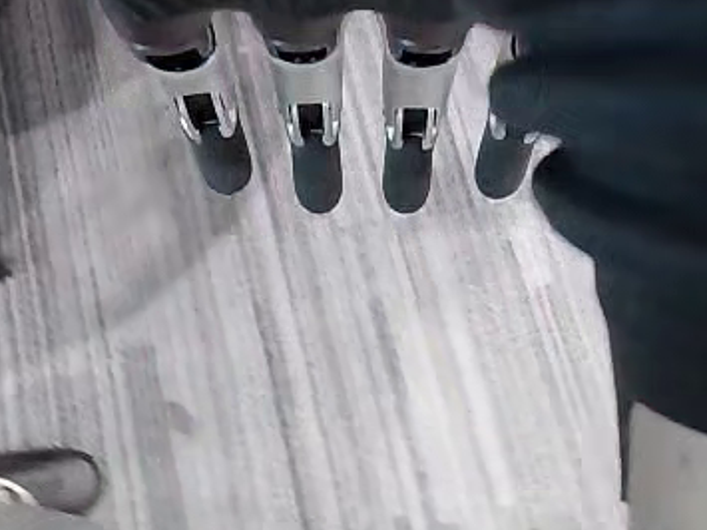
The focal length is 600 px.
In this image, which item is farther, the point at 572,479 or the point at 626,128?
the point at 572,479

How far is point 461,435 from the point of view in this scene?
0.579 m

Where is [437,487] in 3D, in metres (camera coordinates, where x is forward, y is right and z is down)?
(0.557, 0.081, 0.214)

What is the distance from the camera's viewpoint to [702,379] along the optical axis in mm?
72

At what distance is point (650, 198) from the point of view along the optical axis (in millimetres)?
68

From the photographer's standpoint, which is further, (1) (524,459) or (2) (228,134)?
(1) (524,459)

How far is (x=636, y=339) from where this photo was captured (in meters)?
0.075

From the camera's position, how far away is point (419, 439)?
0.570 meters

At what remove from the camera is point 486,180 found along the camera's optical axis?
0.198m

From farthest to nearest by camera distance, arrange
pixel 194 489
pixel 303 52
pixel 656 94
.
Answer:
pixel 194 489 → pixel 303 52 → pixel 656 94

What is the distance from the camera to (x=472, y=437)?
580 mm

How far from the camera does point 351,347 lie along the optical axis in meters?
0.593

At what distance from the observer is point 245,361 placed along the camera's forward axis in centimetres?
57.2

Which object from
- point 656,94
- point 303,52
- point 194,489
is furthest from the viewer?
point 194,489

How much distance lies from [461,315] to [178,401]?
0.295 m

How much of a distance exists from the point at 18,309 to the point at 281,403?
250 mm

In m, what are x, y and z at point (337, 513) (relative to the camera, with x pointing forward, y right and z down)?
(0.534, -0.015, 0.230)

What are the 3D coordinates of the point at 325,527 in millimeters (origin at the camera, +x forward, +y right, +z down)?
(528, -26, 240)

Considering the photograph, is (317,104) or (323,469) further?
(323,469)

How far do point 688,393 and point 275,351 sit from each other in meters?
0.524

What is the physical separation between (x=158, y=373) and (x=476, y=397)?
1.021ft

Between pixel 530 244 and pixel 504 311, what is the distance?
0.091 metres

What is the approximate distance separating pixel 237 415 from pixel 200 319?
0.099 meters
